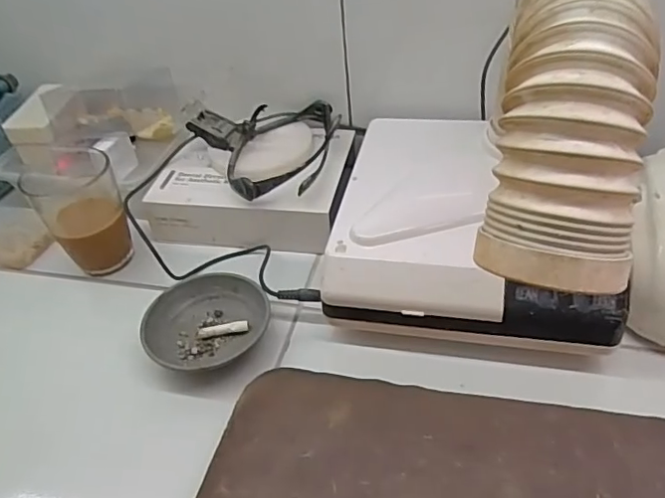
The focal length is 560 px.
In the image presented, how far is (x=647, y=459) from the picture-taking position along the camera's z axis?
311 millimetres

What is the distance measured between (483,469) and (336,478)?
0.275 ft

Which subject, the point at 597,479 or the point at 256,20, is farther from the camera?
the point at 256,20

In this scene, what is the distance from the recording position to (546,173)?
0.21 m

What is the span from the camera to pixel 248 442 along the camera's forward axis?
0.34 m

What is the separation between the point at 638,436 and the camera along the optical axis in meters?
0.32

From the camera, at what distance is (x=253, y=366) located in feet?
1.30

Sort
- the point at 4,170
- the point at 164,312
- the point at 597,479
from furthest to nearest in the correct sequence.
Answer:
the point at 4,170, the point at 164,312, the point at 597,479

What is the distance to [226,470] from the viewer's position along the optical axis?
32.7 cm

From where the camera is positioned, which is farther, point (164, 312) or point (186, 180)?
point (186, 180)

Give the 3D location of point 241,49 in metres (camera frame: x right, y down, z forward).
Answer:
(-0.099, -0.218, 0.605)

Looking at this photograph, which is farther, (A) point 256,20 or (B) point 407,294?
(A) point 256,20

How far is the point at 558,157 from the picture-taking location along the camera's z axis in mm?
208

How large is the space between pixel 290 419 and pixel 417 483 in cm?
8.7

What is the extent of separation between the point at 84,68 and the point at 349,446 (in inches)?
23.46

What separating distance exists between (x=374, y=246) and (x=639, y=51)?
0.664 ft

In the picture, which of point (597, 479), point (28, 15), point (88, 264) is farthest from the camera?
point (28, 15)

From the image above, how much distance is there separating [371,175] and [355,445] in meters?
0.21

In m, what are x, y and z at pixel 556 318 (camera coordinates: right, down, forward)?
(0.138, 0.043, 0.338)

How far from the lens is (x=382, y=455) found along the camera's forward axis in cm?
32.9

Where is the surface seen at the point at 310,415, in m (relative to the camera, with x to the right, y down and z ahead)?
(-0.014, 0.106, 0.353)

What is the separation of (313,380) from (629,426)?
0.20m

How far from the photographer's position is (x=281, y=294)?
0.41 meters
